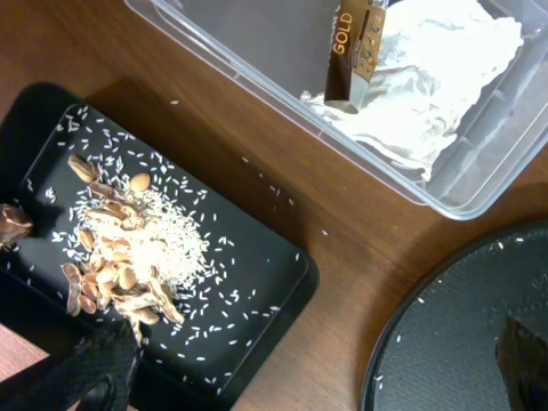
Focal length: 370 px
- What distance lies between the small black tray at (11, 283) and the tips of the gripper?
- ~14.2 in
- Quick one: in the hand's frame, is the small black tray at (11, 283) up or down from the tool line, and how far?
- 5.3 in down
